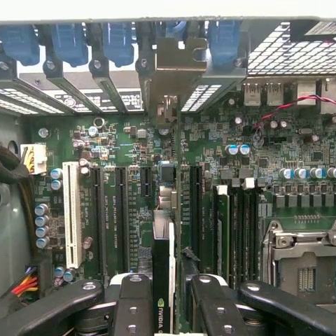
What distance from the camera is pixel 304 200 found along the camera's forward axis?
0.24 m

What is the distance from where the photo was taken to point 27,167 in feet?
0.64

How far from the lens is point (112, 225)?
230mm

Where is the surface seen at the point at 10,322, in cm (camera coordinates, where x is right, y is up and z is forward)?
(-4.5, -4.4, 7.5)

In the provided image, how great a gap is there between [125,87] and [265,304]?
0.386 ft

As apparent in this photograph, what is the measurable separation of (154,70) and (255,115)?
134 mm

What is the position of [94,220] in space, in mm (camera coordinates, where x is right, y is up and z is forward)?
(-62, -45, 228)

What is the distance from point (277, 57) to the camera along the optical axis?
16.1cm

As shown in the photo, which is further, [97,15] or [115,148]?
[115,148]

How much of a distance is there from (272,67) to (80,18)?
0.457 feet

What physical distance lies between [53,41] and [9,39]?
0.02 meters

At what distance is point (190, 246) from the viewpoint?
0.23 metres

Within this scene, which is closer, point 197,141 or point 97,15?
point 97,15

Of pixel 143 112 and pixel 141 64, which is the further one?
pixel 143 112

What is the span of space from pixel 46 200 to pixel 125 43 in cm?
16.4

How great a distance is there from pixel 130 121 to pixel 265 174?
12.2cm

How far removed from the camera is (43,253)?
223mm

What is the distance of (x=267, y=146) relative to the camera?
23.5 cm

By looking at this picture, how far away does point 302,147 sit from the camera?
0.778 feet

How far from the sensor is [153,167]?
0.23m

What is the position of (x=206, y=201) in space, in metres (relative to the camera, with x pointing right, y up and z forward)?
(0.032, -0.029, 0.233)

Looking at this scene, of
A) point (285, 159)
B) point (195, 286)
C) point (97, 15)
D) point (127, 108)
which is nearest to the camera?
point (97, 15)

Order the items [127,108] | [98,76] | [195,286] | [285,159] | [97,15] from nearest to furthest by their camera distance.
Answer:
1. [97,15]
2. [195,286]
3. [98,76]
4. [127,108]
5. [285,159]
